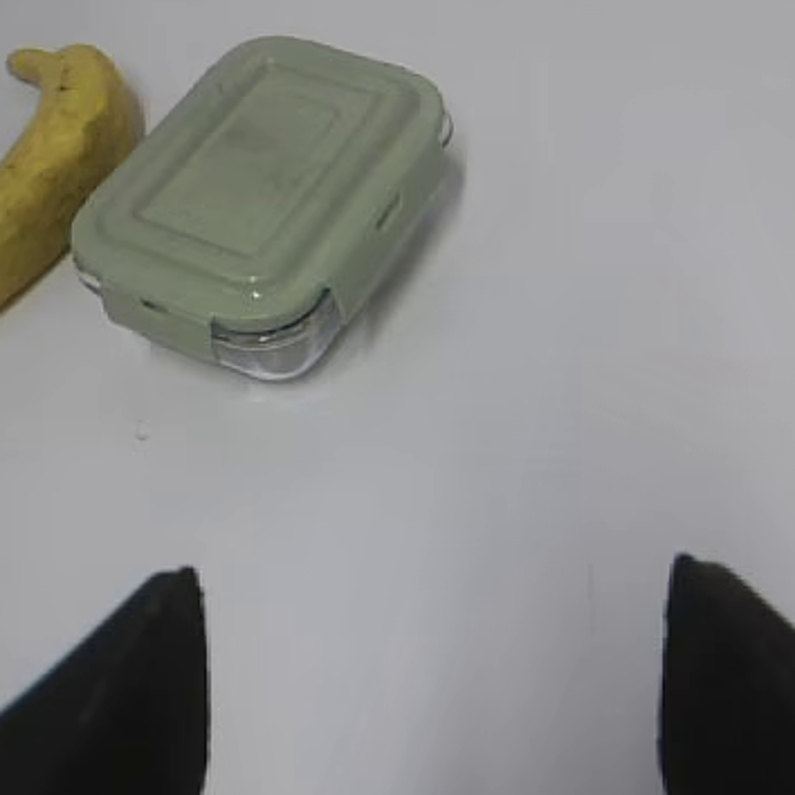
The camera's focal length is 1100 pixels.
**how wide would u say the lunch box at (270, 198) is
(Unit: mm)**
about 143 millimeters

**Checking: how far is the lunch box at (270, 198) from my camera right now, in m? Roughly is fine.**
about 0.39 meters

